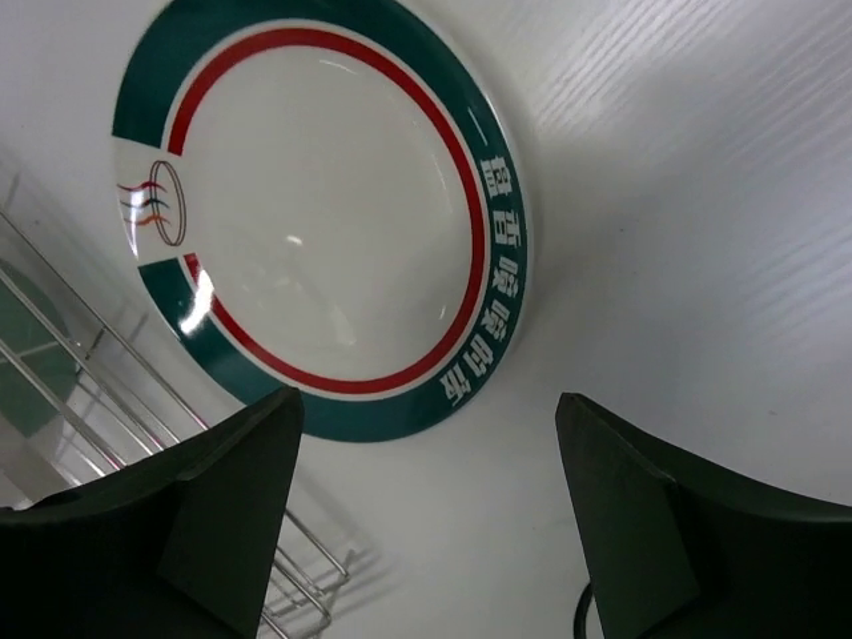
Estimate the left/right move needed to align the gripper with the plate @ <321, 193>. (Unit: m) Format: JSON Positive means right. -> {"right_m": -0.046}
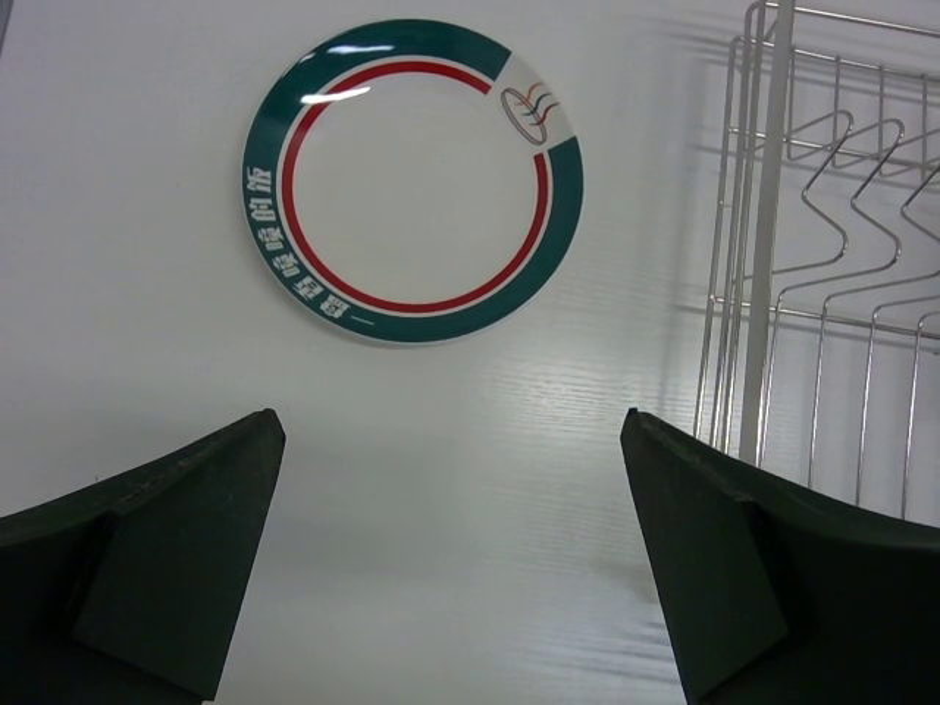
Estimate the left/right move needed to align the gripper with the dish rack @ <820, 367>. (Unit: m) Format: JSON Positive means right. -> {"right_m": 0.225}
